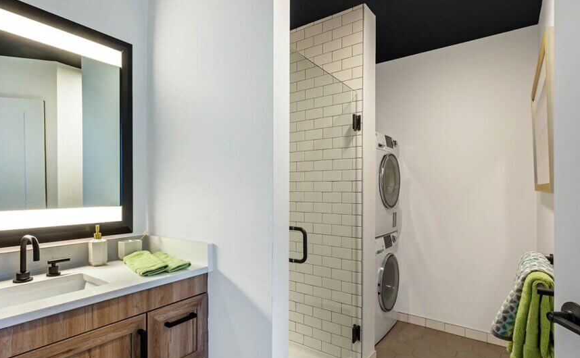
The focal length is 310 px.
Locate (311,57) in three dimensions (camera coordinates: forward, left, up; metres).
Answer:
(2.59, -0.18, 1.00)

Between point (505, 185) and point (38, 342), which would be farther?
point (505, 185)

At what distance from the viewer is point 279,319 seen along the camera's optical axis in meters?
1.35

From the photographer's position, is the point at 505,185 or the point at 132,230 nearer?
the point at 132,230

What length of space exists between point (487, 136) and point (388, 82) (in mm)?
1110

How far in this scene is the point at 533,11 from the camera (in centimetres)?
249

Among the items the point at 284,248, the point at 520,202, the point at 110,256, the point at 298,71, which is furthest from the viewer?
the point at 520,202

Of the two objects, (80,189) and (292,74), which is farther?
(292,74)

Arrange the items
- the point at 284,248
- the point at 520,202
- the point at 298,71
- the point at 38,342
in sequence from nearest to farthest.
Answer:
the point at 38,342 < the point at 284,248 < the point at 298,71 < the point at 520,202

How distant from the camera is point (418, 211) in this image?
319cm

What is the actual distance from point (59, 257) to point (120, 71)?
3.41ft

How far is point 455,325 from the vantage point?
2964 mm

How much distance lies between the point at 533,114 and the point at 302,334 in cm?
228

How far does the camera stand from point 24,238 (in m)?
1.27

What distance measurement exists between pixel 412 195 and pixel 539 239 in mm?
1078

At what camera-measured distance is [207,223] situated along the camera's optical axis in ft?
5.05

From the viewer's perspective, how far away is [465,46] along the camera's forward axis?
3002 mm

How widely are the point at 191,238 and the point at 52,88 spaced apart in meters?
1.01

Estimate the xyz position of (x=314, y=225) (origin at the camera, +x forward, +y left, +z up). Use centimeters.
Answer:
(222, -17, -33)

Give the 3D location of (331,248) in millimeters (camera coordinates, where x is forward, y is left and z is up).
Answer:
(2255, -295, -501)

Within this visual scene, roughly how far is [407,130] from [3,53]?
10.3 feet

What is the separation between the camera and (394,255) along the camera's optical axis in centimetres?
300

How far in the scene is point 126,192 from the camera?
5.75ft
